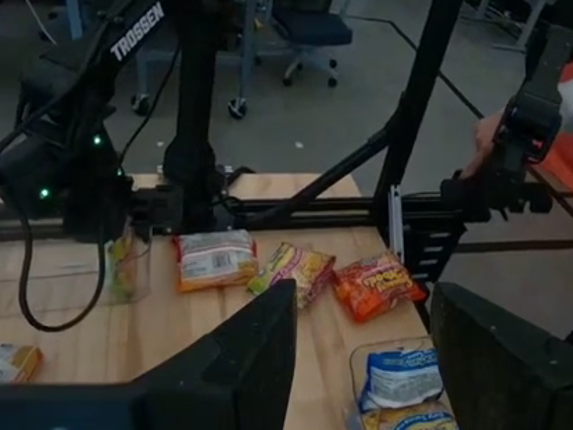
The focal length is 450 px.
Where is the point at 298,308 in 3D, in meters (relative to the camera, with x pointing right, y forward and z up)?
(0.022, 0.749, -0.156)

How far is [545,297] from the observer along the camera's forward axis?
6.820 feet

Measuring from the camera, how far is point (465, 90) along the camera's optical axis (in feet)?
12.486

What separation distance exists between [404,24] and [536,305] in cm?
386.9

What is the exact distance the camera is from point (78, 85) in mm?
483

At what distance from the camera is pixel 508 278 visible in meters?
2.153

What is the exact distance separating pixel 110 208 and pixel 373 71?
3726 mm

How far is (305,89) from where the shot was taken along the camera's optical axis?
11.239ft

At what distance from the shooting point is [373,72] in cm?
390.0

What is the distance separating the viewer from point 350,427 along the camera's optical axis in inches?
23.64

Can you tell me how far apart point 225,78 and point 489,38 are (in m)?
3.429

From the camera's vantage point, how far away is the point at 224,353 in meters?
0.069

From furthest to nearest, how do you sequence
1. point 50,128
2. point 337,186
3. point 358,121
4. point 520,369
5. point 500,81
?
point 500,81 > point 358,121 > point 337,186 > point 50,128 > point 520,369

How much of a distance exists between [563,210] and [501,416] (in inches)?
126.33

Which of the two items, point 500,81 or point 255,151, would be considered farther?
point 500,81

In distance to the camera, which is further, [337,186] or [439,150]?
[439,150]

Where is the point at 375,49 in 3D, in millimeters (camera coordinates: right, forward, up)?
(879, 4379, 1631)

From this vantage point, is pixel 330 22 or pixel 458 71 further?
pixel 458 71

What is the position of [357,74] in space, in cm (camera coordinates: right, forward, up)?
(61.0, 381.5, 120.2)

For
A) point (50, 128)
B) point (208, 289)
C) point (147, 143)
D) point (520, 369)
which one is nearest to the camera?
point (520, 369)

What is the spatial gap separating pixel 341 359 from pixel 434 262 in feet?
1.455

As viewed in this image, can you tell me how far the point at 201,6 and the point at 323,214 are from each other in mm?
467

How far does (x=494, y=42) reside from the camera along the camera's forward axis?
4.977 metres
